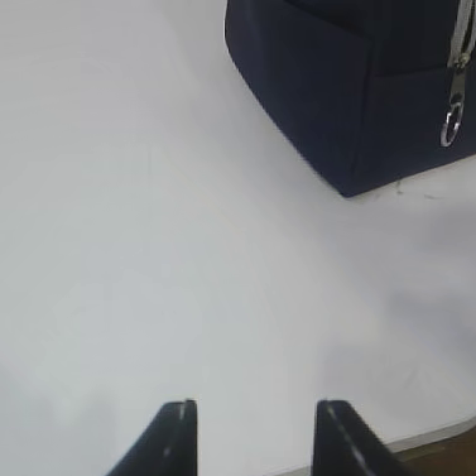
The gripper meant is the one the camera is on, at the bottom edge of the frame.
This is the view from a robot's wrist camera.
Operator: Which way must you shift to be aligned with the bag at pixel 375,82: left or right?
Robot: Right
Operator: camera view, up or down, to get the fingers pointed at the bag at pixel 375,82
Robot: Up
